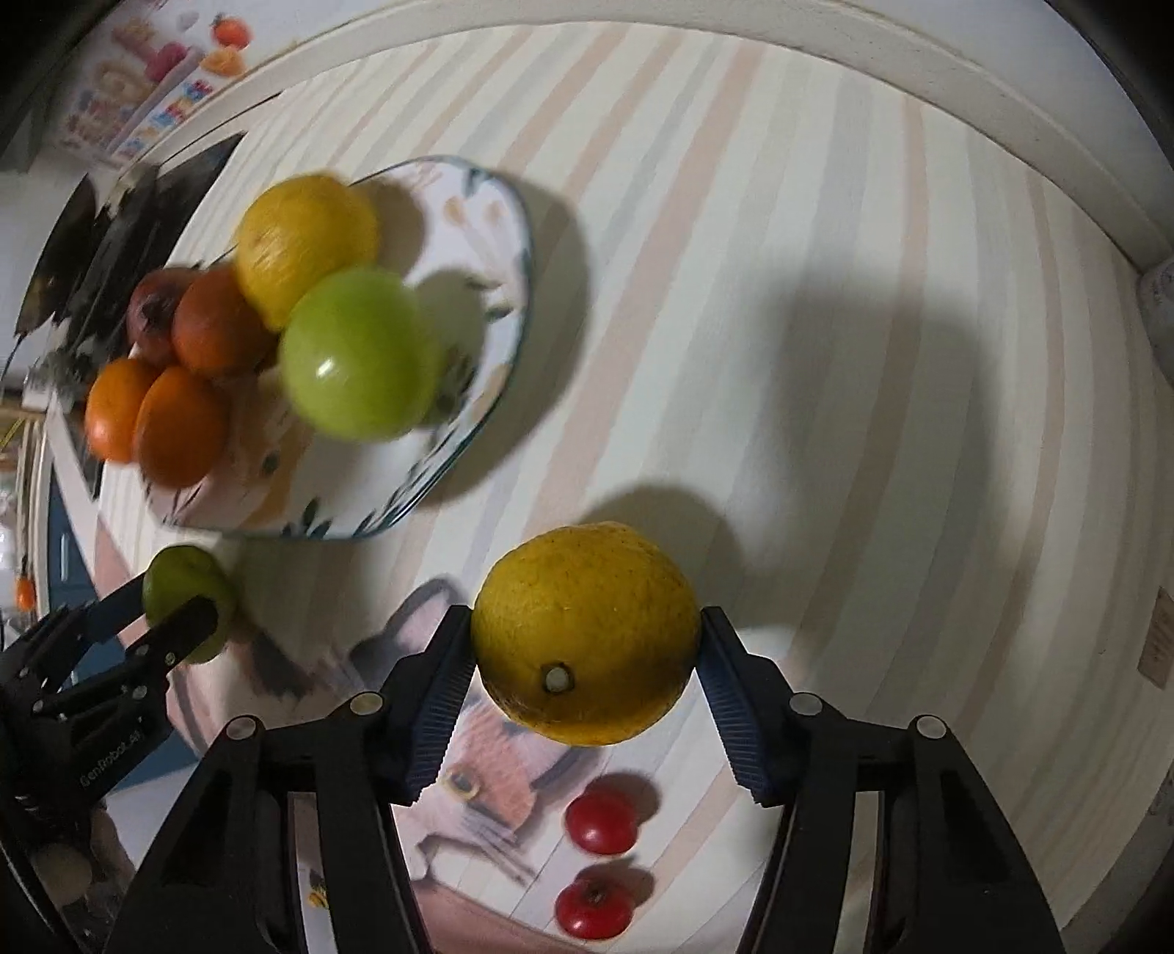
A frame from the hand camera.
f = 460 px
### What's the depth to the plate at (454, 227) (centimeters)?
15.1 centimeters.

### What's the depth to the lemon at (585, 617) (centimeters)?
9.0 centimeters.

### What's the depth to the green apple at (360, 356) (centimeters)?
11.0 centimeters.

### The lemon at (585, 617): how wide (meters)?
0.052 meters.

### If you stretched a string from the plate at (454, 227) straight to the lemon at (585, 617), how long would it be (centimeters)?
15.4 centimeters.

